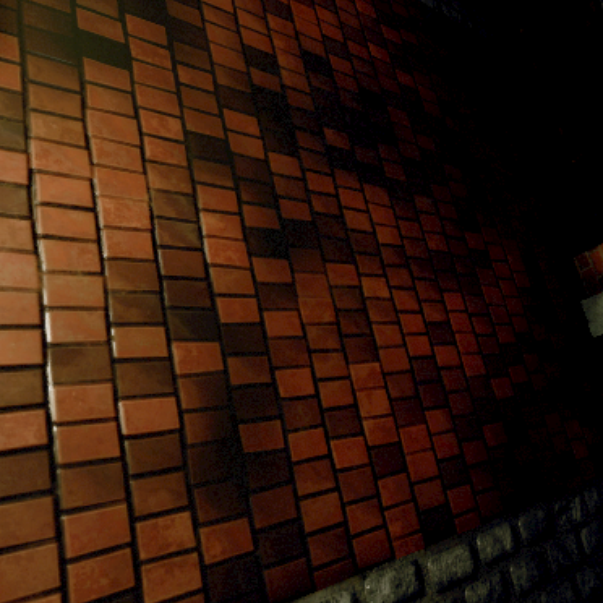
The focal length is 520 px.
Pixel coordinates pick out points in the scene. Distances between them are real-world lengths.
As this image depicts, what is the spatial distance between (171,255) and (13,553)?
3.60ft

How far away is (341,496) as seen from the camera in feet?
6.68

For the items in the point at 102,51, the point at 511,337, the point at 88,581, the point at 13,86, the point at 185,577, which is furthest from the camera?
the point at 511,337

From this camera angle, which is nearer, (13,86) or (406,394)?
(13,86)

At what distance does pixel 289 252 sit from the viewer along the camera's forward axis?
7.89ft

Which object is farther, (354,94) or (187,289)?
(354,94)

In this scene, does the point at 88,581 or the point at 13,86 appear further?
the point at 13,86

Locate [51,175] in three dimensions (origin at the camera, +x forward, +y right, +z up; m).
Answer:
(1.96, -0.87, 0.43)

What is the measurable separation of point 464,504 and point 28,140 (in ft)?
7.67

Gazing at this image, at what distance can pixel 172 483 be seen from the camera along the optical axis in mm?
1730

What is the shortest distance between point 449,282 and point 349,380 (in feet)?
3.44

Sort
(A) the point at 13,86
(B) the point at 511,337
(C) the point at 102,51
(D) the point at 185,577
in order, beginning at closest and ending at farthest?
(D) the point at 185,577, (A) the point at 13,86, (C) the point at 102,51, (B) the point at 511,337

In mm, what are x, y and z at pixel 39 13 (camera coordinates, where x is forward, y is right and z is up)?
(2224, -1010, 1119)

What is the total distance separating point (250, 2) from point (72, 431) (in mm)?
2470

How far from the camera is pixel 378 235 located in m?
2.78

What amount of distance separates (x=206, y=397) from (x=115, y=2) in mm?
1806

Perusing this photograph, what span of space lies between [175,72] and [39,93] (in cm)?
64

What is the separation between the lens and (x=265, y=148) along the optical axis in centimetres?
259

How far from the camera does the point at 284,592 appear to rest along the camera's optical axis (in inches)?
69.5

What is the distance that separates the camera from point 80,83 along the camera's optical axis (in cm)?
219

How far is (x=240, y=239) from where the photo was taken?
2.29 meters

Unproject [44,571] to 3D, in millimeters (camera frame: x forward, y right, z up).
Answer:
(1468, -700, -748)

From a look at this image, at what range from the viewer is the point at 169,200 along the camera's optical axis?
7.15ft
